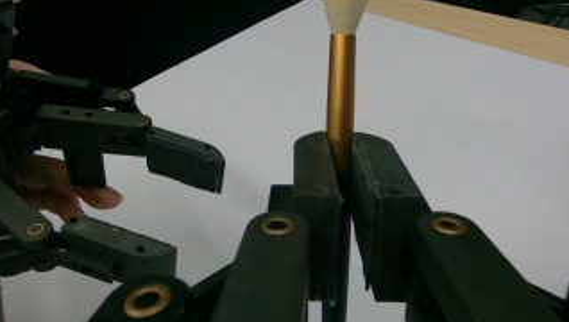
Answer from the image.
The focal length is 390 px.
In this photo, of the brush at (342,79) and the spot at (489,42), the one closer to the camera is the brush at (342,79).
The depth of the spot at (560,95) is 12.7 inches.
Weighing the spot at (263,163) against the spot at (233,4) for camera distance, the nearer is the spot at (263,163).
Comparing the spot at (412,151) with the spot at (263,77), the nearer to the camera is the spot at (412,151).
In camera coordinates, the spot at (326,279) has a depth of 3.1 inches.
